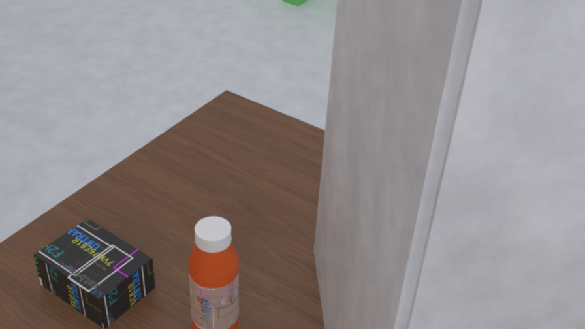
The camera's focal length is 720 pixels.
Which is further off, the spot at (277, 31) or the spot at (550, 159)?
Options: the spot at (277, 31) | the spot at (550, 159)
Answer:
the spot at (277, 31)
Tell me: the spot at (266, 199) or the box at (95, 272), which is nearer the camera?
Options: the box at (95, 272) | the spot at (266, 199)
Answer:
the box at (95, 272)
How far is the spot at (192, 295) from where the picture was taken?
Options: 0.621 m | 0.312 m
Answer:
0.621 m
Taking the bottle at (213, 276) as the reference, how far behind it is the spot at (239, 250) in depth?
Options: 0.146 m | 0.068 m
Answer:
0.146 m
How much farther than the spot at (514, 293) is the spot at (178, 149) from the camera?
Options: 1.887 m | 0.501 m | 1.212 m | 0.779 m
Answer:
0.501 m
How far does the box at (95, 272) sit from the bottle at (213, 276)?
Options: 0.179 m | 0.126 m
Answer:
0.126 m
